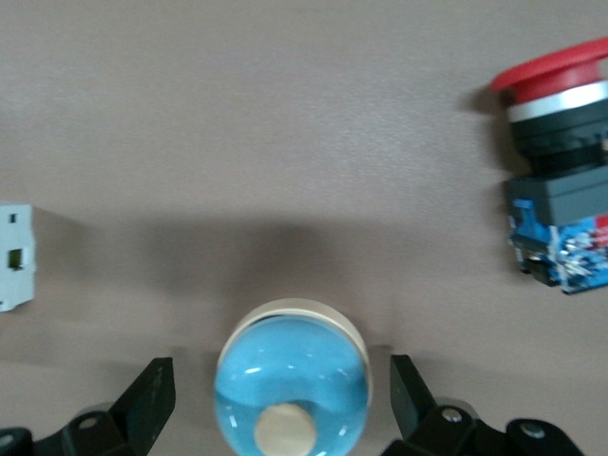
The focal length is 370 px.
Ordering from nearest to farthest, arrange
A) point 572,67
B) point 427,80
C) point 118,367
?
point 572,67 → point 427,80 → point 118,367

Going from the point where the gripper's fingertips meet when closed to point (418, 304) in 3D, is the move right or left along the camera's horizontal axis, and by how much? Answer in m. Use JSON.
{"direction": "right", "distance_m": 0.057}

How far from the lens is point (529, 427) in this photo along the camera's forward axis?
95mm

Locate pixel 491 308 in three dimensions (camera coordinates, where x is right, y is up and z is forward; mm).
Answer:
(75, -32, 149)

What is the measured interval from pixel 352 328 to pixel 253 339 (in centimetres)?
4.3

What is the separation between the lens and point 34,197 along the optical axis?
156 millimetres

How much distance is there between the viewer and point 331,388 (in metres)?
0.123

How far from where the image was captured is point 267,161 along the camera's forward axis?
5.84 inches

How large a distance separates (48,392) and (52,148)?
10.9 centimetres

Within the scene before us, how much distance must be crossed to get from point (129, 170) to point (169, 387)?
8.9 cm

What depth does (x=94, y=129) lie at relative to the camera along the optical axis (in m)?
0.151

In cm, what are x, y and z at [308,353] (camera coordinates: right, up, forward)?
(0.1, -4.2, 12.5)

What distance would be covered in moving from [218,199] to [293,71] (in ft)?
0.192

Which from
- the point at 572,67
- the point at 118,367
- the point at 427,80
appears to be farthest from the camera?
the point at 118,367

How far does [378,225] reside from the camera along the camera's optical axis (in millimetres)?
148

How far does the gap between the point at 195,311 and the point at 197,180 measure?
5.6 centimetres

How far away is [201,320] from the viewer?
157mm

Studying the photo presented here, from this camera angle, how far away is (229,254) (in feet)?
0.503

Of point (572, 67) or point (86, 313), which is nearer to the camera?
point (572, 67)

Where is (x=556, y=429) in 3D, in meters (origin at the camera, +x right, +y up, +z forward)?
(0.065, -0.052, 0.094)

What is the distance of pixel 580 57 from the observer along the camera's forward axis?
0.344 ft

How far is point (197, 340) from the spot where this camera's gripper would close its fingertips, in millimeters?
39

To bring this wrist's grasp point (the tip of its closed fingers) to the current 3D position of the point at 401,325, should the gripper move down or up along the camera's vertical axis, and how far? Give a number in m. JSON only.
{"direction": "up", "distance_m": 0.020}

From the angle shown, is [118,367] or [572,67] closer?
[572,67]

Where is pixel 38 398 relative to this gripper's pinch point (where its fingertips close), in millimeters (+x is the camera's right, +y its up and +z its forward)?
(-111, -17, 2)

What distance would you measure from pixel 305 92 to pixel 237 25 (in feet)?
0.123
